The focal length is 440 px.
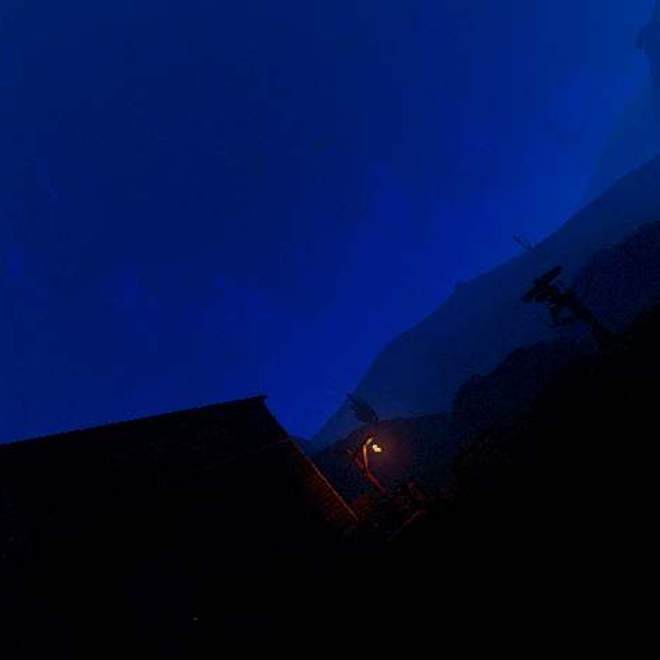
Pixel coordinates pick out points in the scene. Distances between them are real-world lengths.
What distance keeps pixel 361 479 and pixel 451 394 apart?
38.4m

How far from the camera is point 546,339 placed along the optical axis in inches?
2282

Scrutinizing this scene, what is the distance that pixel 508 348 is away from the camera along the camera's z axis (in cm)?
6182

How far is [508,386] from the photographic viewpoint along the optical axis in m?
29.4

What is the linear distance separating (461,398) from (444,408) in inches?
1359

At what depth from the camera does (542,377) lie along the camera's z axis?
28.2 m

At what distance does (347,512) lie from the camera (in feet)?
51.1

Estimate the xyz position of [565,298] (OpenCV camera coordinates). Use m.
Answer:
(8.24, -0.99, 16.78)

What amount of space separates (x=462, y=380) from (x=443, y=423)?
2843 centimetres

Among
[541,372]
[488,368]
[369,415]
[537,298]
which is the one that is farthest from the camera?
[488,368]

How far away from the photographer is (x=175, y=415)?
1387 cm

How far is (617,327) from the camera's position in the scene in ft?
91.1

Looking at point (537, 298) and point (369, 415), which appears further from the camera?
point (369, 415)

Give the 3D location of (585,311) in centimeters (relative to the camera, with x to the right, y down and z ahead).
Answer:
(1026, -63, 1920)

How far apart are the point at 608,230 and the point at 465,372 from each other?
2622 centimetres

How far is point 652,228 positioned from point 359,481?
3160cm

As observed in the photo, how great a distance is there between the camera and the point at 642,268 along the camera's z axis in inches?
1519

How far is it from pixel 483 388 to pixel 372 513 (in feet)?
58.3

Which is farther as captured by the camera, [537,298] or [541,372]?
[541,372]

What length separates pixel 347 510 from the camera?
1564cm

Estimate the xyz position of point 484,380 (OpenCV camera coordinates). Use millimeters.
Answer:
(10765, 3748, 32257)

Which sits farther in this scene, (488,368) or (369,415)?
(488,368)

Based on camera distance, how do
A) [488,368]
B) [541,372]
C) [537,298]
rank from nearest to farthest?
[537,298] → [541,372] → [488,368]
